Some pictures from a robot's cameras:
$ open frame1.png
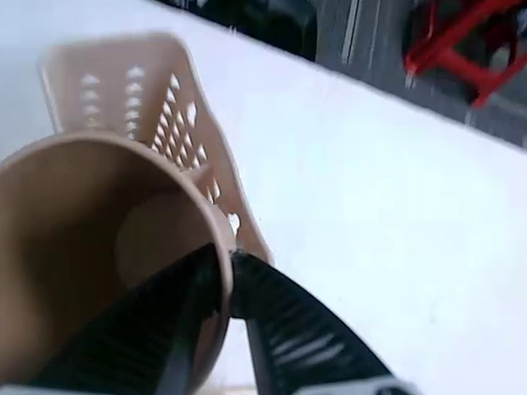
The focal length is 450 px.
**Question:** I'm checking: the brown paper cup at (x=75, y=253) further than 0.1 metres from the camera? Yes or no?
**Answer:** Yes.

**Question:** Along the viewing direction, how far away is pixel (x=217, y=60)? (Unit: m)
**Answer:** It's roughly 0.426 metres from the lens.

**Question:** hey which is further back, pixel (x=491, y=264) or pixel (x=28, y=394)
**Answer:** Pixel (x=491, y=264) is the more distant one.

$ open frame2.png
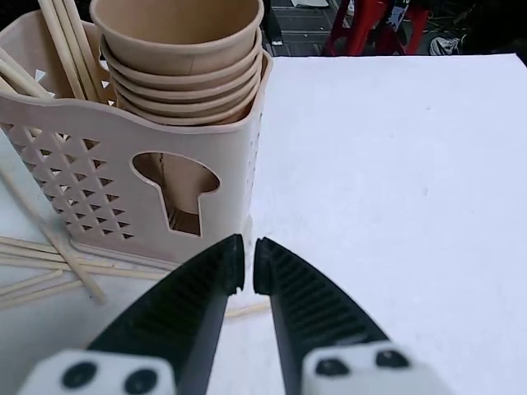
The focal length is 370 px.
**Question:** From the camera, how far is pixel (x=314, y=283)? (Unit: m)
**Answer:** Roughly 0.113 metres from the viewpoint.

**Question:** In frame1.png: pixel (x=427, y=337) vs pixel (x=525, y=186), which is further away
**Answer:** The more distant is pixel (x=525, y=186).

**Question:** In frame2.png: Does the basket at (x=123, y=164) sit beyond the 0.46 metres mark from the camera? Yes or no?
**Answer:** No.

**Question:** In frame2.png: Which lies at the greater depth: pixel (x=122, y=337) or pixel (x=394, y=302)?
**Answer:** That would be pixel (x=394, y=302).

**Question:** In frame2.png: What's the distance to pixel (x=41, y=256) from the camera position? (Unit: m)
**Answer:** It's about 0.295 metres away.

